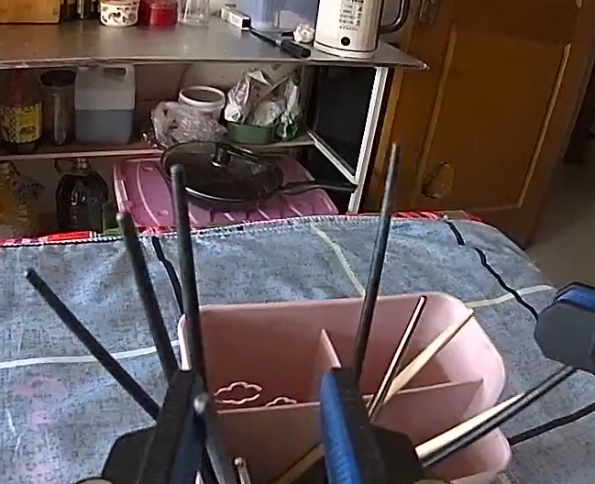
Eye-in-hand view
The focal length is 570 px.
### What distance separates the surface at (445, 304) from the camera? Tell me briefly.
It's about 0.29 m away.

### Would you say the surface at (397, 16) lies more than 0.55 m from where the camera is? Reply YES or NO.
YES

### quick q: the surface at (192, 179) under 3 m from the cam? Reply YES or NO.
YES

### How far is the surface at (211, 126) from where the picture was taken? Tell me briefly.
The camera is 1.46 m from the surface at (211, 126).

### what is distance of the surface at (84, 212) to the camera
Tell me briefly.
The camera is 1.49 m from the surface at (84, 212).

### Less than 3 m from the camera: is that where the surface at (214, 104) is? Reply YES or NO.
YES

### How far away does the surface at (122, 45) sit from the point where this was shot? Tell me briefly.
It's roughly 1.11 m from the lens.

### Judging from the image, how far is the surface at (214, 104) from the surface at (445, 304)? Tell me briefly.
~1.30 m

